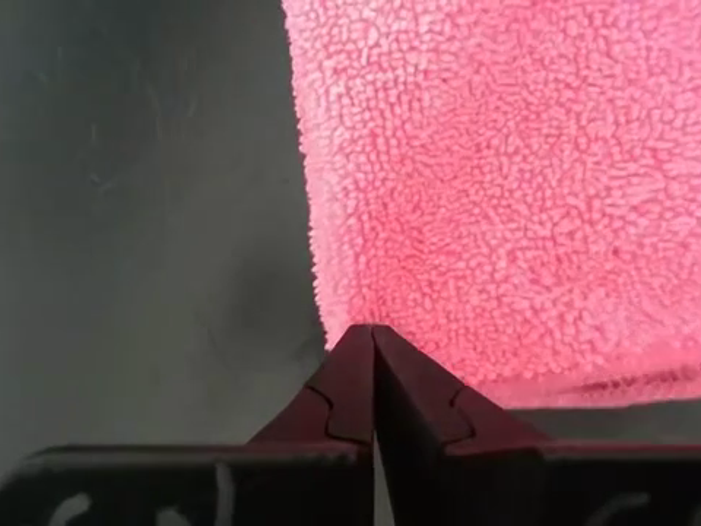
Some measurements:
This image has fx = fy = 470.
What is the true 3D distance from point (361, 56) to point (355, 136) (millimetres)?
20
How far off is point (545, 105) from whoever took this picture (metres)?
0.119
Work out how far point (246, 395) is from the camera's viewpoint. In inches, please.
5.4
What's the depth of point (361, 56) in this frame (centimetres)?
12.0
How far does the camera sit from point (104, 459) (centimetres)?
3.4
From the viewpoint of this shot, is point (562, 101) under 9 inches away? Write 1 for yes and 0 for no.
1
